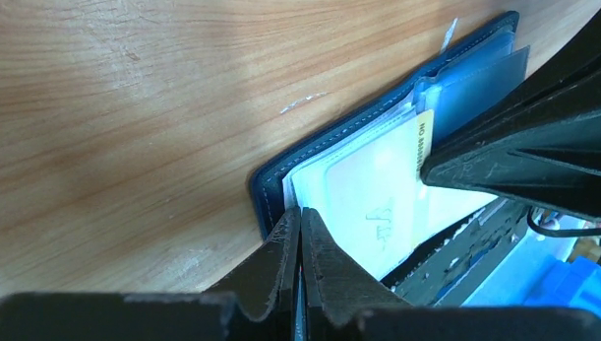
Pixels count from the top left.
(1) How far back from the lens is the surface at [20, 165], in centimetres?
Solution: 9
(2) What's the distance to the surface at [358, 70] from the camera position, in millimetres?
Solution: 144
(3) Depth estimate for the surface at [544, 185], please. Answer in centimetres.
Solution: 18
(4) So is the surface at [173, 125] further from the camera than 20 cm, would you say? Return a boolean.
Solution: false
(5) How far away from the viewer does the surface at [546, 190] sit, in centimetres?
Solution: 18
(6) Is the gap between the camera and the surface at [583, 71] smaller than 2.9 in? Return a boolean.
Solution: false
